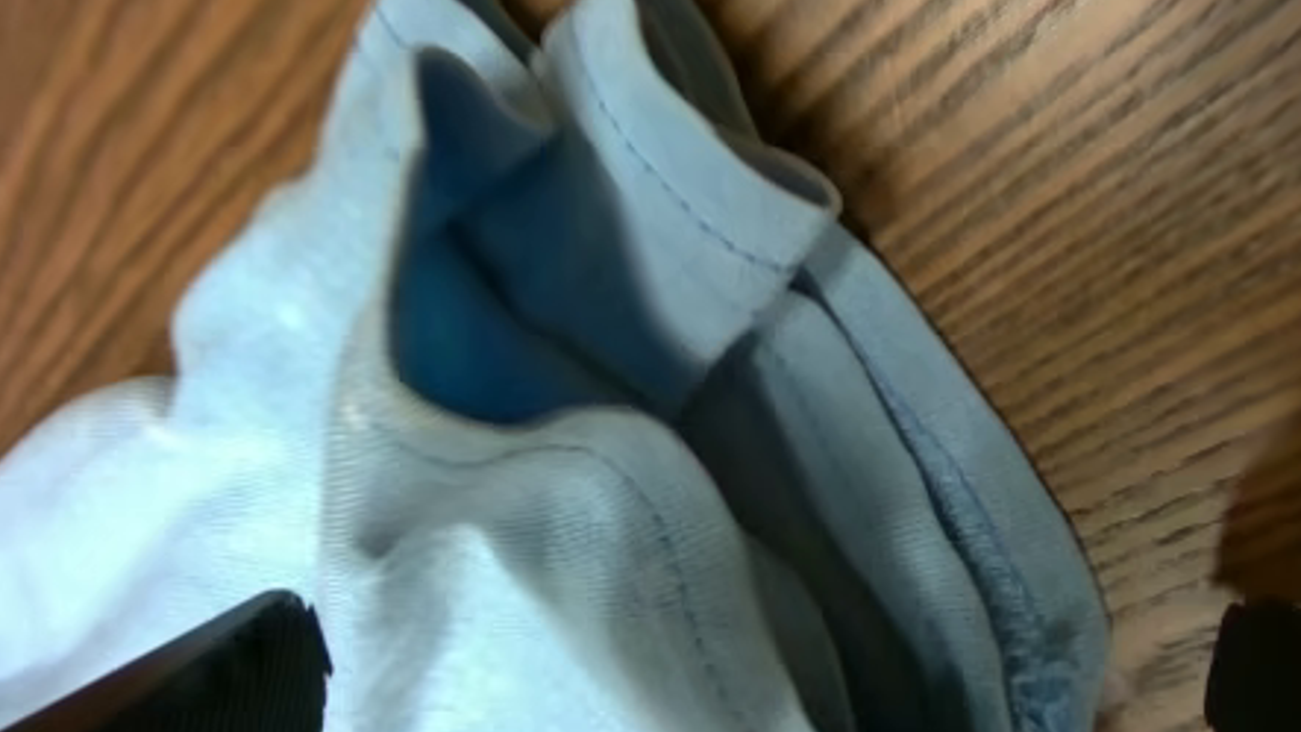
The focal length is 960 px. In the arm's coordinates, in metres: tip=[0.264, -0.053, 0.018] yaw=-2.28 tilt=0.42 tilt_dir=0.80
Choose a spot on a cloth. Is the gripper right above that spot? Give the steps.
Cloth: at (635, 448)
Going straight down, the gripper lands at: (844, 519)
Error right in the image ≈ -0.016 m
Error up in the image ≈ 0.016 m
Image right, in the arm's axes = (cos(yaw), sin(yaw)) = (cos(-2.28), sin(-2.28)) = (-0.651, -0.759)
Image up, in the arm's axes = (-sin(yaw), cos(yaw)) = (0.759, -0.651)
Move = error right × image right + error up × image up = -0.016 × (-0.651, -0.759) + 0.016 × (0.759, -0.651) = (0.023, 0.002) m
New position = tip + move = (0.264, -0.053) + (0.023, 0.002) = (0.287, -0.051) m
Distance to move = √(0.023² + 0.002²) = 0.023 m
Lined up (within 0.02 m)? 0.023 ≥ 0.02, so no
